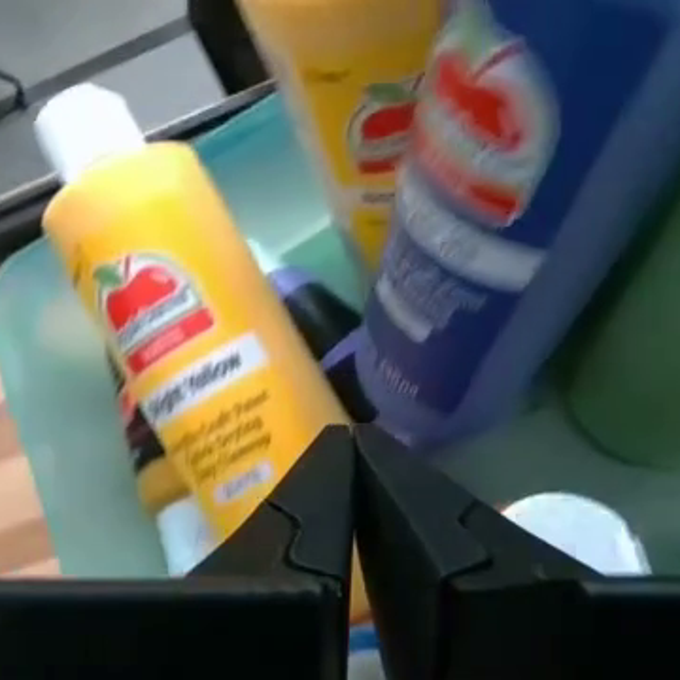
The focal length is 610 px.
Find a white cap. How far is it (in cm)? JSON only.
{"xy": [85, 123], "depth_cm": 17.2}
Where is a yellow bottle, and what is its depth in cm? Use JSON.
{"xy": [237, 399], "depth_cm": 15.4}
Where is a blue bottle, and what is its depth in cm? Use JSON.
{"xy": [577, 91], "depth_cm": 8.7}
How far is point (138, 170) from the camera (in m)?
0.162
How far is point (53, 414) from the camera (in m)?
0.201
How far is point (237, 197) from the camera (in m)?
0.241
